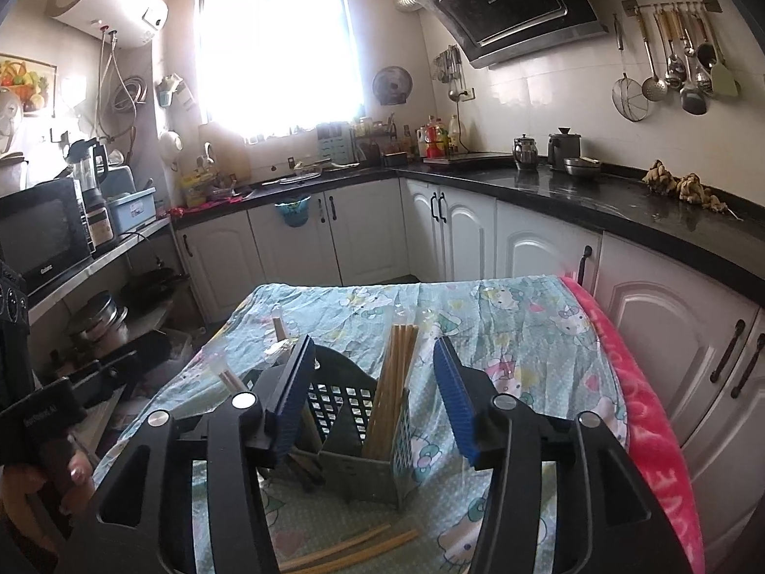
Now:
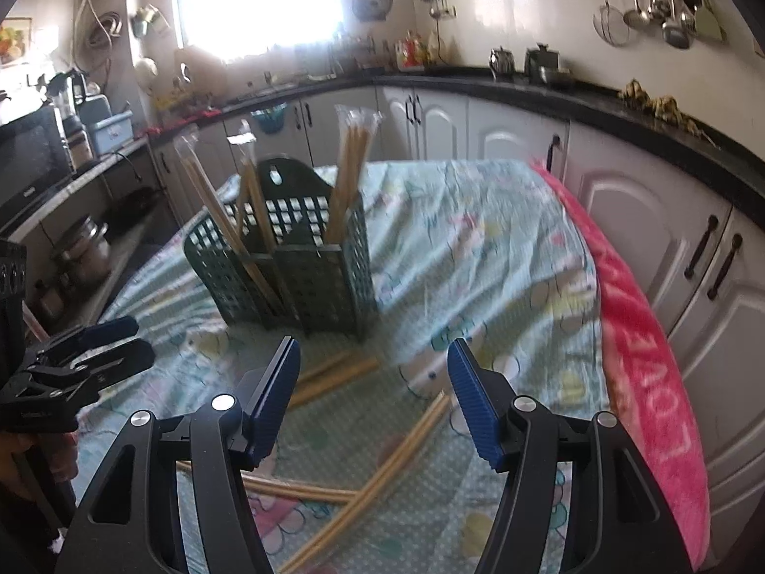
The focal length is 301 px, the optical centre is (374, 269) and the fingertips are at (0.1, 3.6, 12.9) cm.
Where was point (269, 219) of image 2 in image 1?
[310, 404]
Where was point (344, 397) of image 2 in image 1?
[386, 563]
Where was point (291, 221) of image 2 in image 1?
[332, 406]
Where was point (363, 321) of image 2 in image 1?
[403, 495]
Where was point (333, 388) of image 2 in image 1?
[375, 556]
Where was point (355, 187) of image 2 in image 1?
[401, 387]
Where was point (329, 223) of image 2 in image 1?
[372, 417]
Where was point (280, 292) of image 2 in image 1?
[322, 473]
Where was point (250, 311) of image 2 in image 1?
[290, 475]
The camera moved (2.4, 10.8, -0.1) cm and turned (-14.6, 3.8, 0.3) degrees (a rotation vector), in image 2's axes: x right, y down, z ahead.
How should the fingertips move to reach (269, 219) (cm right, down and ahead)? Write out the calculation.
Same point in image 1: (310, 404)
Lens distortion: too large to triangulate
Depth ≈ 29.7 cm
Right of the camera ≈ -10.9 cm
Down from the camera ≈ -5.2 cm
From the fingertips = (right, down, depth) − fingertips = (-10.9, -5.2, 29.7) − (0.1, 3.6, 12.9) = (-11.0, -8.8, 16.8) cm
Between the fingers? no
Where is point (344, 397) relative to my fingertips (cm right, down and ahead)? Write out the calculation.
Same point in image 1: (386, 563)
Lens distortion: too large to triangulate
Depth ≈ 23.6 cm
Right of the camera ≈ -2.5 cm
Down from the camera ≈ 10.8 cm
From the fingertips = (right, down, depth) − fingertips = (-2.5, 10.8, 23.6) − (0.1, 3.6, 12.9) = (-2.6, 7.2, 10.7) cm
Between the fingers? no
